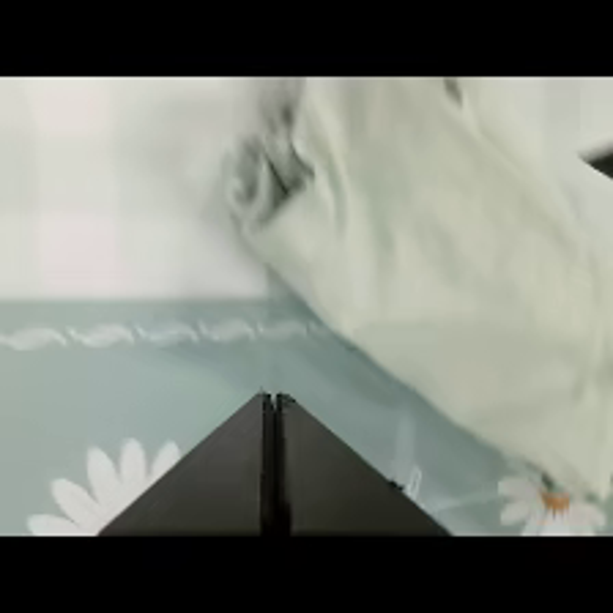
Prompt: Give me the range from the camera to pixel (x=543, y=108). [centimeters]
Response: I'd estimate 48.2 centimeters.

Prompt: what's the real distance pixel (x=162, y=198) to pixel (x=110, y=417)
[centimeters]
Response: Around 11.8 centimeters, point to point.

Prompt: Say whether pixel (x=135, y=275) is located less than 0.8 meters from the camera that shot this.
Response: yep

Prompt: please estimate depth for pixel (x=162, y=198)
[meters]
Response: It's about 0.349 meters away.

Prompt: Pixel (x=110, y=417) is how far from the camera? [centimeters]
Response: It's about 33.6 centimeters away.

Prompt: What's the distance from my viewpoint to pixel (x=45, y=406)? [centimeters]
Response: 32.1 centimeters, roughly.

